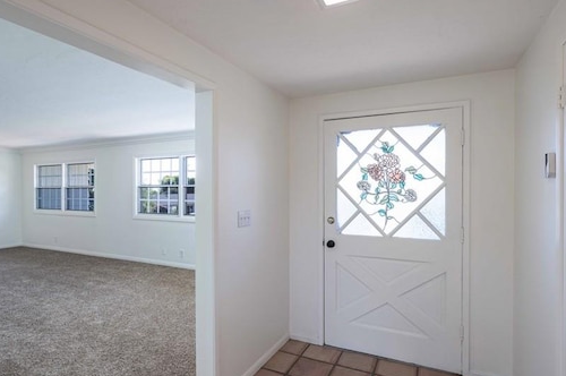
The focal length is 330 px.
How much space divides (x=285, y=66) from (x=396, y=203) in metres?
1.43

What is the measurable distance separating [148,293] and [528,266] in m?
4.27

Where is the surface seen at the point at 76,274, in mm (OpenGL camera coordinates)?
(-3484, -1465, -5386)

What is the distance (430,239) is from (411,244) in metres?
0.15

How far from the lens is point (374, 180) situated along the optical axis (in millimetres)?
2839

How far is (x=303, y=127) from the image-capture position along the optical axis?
123 inches

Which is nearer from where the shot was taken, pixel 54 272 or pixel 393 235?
pixel 393 235

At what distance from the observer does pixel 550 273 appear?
1.61m

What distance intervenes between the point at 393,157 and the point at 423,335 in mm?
1490

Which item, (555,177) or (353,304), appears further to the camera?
(353,304)

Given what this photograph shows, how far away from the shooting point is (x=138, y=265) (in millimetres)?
6029

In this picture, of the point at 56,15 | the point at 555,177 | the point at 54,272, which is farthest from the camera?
the point at 54,272

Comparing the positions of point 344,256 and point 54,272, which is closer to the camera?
point 344,256

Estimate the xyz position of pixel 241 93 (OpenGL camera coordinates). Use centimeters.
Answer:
(-31, 70, -244)

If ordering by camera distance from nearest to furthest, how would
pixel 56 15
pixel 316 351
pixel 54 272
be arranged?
pixel 56 15, pixel 316 351, pixel 54 272

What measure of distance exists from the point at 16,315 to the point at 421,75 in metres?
4.84

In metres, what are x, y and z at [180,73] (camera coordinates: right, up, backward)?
(-0.59, 0.66, -1.88)

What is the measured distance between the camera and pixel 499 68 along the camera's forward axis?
7.93 ft

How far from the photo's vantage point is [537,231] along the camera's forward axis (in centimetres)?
185

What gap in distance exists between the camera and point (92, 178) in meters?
6.96

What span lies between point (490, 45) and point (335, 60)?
944 millimetres

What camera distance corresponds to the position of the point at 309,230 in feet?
10.1

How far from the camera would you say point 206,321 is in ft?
6.97
